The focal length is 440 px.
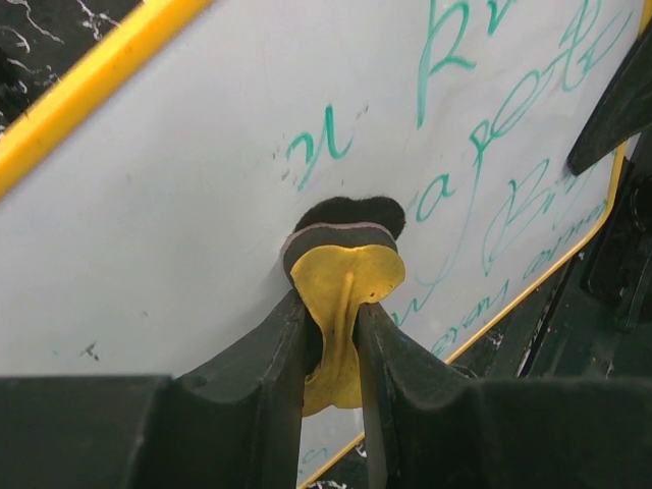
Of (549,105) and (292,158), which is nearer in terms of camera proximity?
(292,158)

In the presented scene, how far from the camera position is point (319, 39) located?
0.097 meters

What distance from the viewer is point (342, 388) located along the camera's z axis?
0.143 metres

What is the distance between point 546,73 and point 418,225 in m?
0.068

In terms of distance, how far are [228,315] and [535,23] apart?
0.425 feet

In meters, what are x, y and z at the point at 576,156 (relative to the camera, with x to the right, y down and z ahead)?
(0.113, -0.040, 0.195)

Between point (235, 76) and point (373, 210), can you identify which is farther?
point (373, 210)

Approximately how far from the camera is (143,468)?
0.036 m

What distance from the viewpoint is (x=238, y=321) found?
147mm

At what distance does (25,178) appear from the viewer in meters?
0.085

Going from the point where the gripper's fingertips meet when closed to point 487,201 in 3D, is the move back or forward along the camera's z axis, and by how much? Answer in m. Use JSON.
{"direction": "forward", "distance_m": 0.034}

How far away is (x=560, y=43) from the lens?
14.3cm

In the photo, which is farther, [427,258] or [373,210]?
[427,258]

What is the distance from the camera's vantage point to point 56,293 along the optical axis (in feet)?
0.341

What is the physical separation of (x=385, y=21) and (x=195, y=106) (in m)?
0.049

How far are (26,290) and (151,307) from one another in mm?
30

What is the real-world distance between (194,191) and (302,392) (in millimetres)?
70

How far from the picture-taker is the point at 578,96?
16.9 centimetres

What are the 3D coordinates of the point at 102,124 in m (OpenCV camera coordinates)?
(-0.043, -0.023, 0.086)

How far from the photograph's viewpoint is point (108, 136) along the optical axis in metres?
0.087

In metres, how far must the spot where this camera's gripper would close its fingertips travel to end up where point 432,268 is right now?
0.067

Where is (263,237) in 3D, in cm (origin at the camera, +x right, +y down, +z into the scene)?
(-1.8, -0.2, 12.8)

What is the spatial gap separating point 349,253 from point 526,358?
296mm

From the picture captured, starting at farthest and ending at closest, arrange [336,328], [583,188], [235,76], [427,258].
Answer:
[583,188] > [427,258] > [336,328] > [235,76]

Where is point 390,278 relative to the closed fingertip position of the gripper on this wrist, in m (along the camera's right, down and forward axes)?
(0.018, -0.009, -0.017)

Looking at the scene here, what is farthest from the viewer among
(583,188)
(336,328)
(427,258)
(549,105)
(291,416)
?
(583,188)

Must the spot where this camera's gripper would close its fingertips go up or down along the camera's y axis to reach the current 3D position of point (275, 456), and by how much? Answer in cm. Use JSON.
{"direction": "down", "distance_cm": 2.1}
